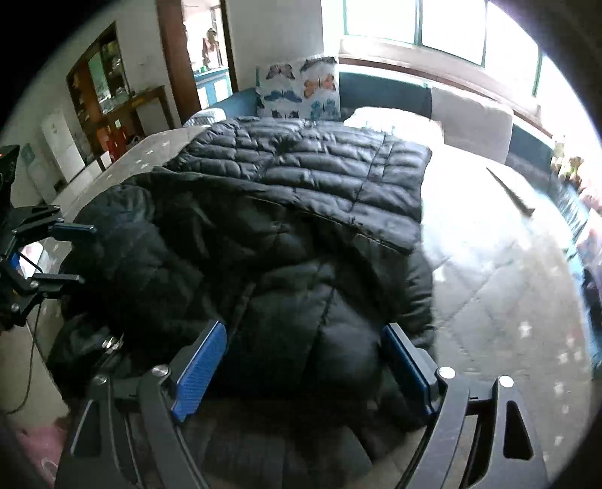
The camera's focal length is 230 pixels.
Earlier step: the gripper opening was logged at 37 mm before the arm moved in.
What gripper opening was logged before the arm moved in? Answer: 37 mm
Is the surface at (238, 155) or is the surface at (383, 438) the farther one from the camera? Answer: surface at (238, 155)
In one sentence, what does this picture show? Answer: A black quilted puffer jacket lies spread out on a padded, light-coloured surface in a bright room, with robot gripper fingers in the foreground.
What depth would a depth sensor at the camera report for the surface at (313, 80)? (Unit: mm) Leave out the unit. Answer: 1170
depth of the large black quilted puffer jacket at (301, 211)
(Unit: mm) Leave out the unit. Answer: 160
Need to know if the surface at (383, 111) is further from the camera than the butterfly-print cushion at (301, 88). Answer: no
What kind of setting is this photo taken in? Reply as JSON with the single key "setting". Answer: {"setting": "indoor room in a home"}
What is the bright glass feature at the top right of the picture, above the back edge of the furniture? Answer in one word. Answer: Window
